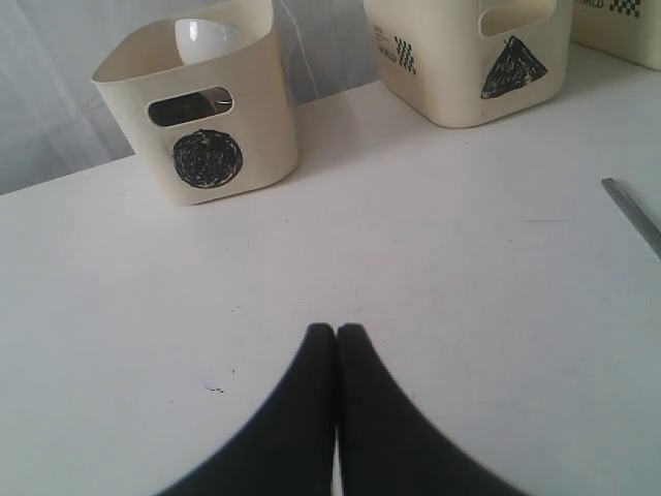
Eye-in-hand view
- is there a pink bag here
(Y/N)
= N.
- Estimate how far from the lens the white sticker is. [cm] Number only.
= Not in this picture.
